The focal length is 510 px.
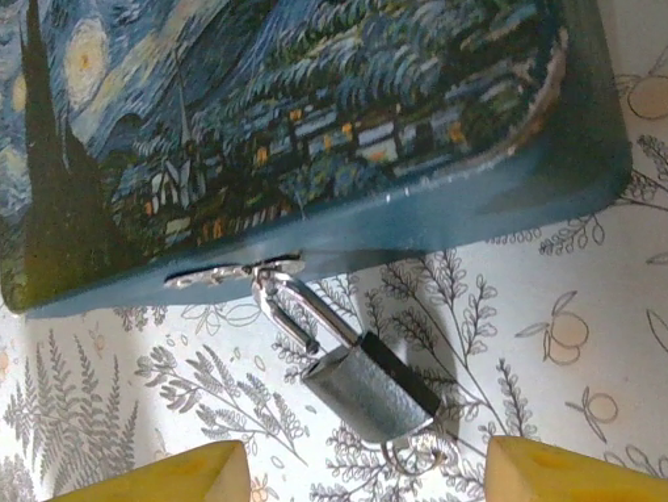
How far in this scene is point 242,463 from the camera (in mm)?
90

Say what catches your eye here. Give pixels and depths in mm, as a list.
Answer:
- blue tin (331, 111): 86 mm

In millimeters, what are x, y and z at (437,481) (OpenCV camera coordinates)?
(31, 69, 149)

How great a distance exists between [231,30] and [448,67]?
48 millimetres

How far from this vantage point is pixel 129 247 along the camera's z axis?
11.9cm

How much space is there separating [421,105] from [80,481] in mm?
290

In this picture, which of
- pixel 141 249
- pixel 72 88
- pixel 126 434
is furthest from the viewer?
pixel 126 434

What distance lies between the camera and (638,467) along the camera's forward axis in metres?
0.116

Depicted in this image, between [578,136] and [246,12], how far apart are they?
0.064 metres

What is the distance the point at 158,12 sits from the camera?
117mm

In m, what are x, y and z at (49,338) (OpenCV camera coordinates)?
(-0.168, 0.052, 0.308)

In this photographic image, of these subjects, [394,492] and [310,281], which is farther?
[310,281]

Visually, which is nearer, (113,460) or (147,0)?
(147,0)

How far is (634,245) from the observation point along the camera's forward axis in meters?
0.120

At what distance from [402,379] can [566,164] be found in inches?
2.92

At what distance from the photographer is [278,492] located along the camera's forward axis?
0.616ft

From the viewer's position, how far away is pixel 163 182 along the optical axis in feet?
0.368

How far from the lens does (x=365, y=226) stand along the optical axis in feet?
0.320
